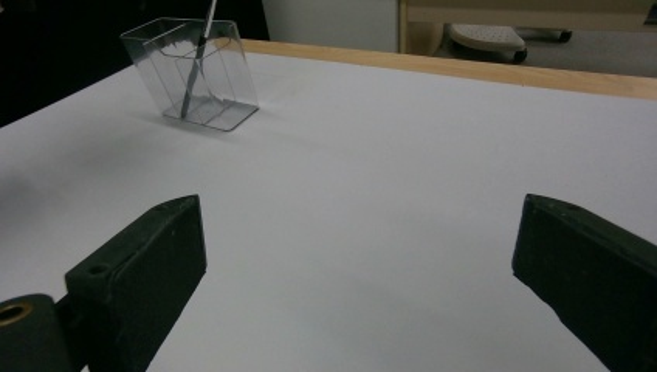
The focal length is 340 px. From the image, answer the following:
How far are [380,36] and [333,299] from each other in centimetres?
147.5

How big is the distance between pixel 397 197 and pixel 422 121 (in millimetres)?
114

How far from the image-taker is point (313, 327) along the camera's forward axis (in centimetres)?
20.2

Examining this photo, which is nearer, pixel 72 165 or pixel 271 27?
pixel 72 165

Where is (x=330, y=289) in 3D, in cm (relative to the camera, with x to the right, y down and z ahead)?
(0.3, 6.7, 21.9)

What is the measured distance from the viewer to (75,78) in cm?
96.4

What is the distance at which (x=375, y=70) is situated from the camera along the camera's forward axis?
1.465 feet

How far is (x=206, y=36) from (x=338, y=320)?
12.67 inches

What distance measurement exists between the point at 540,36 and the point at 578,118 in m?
1.91

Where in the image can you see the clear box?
[192, 73]

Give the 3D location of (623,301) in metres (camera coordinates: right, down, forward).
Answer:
(0.056, 0.022, 0.063)

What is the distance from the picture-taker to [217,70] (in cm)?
34.1

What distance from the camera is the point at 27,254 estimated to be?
0.28 metres

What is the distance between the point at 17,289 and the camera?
0.824ft

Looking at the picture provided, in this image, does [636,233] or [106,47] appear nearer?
[636,233]

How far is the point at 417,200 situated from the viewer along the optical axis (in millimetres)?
267

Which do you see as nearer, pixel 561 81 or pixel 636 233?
pixel 636 233

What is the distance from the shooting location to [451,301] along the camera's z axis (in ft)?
0.67
